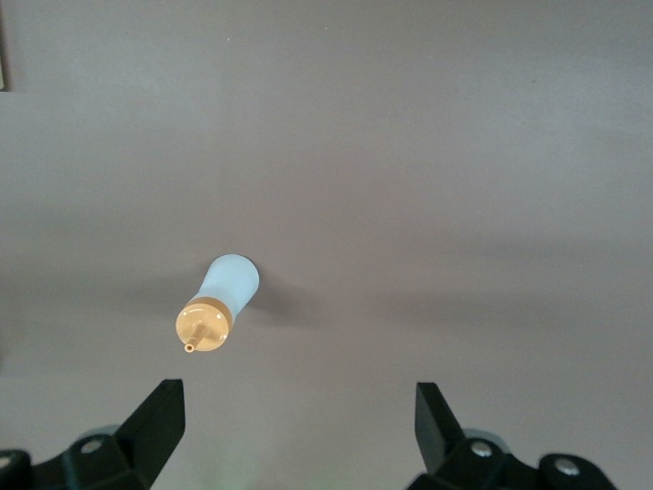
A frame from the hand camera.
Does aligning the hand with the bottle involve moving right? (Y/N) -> N
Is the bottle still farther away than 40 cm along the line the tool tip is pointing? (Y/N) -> N
